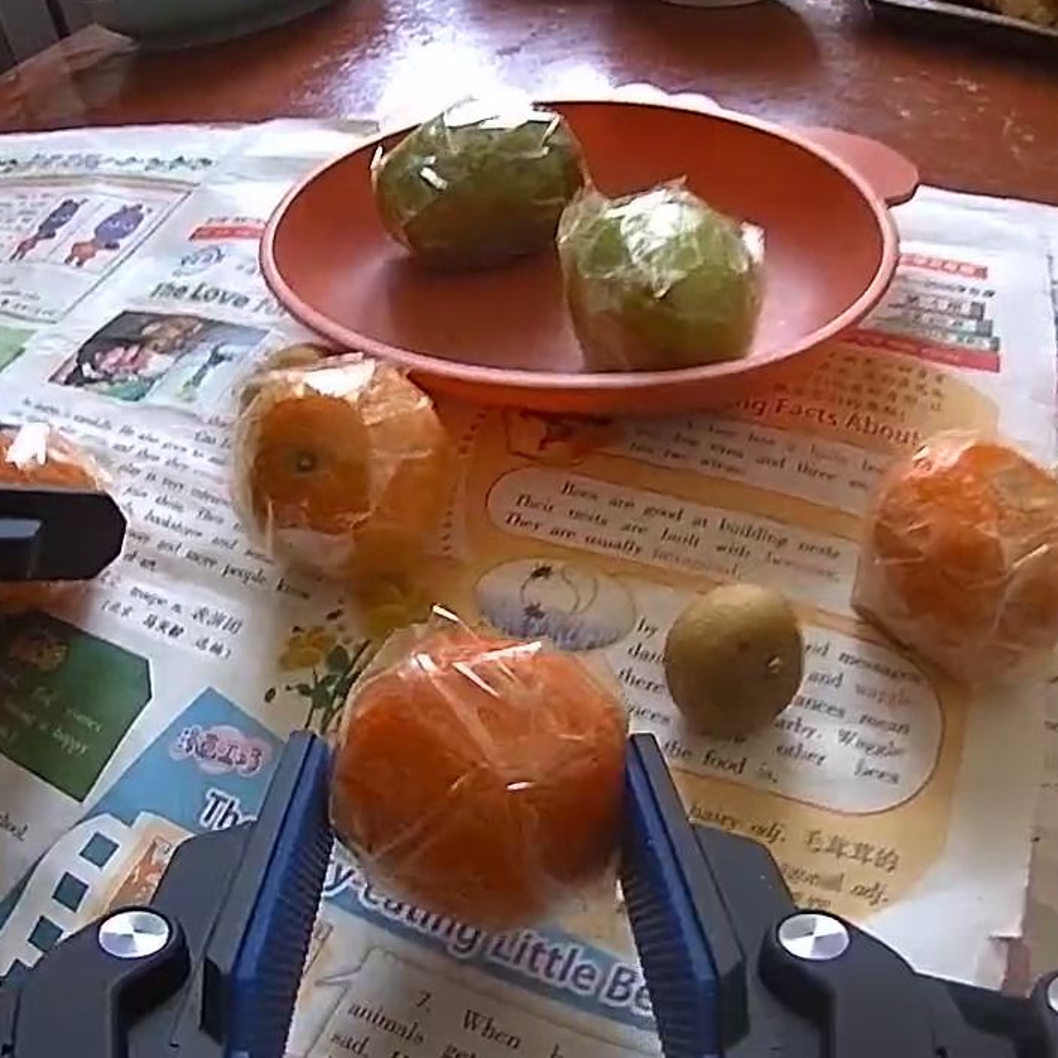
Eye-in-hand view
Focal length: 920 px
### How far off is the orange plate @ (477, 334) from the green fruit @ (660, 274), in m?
About 0.063 m

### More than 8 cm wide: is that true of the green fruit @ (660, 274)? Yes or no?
No

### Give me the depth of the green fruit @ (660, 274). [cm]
About 16.8 cm

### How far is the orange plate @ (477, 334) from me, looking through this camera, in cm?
About 22.1 cm

